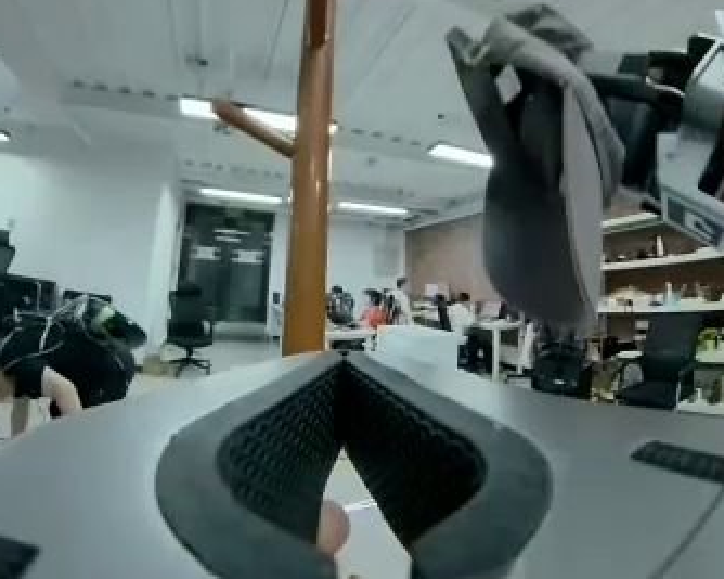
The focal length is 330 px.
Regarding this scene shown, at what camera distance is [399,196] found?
4619mm

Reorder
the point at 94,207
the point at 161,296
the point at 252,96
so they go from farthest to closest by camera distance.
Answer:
the point at 161,296 > the point at 94,207 > the point at 252,96

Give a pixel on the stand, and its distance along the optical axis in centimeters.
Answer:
(313, 142), 22.9 centimeters

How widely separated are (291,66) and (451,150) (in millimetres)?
1559

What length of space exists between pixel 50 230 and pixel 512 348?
19.236 feet

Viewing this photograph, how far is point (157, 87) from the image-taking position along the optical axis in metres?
2.205

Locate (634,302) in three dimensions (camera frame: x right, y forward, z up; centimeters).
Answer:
(258.5, 274.6, -26.9)

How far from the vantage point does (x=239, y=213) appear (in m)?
4.859

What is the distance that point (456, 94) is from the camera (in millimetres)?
2394

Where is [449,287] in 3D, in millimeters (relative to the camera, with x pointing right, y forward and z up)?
(1251, 4708, 6)

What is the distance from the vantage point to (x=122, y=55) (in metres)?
1.700

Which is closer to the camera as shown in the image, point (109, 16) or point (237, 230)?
point (109, 16)

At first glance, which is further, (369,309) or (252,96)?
(369,309)

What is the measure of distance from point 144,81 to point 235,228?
9.497ft

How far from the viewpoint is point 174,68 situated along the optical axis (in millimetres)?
1953

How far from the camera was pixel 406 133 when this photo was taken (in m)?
3.194

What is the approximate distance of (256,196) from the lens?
15.026 feet

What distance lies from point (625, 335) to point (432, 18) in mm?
3434

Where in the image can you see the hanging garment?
(540, 163)
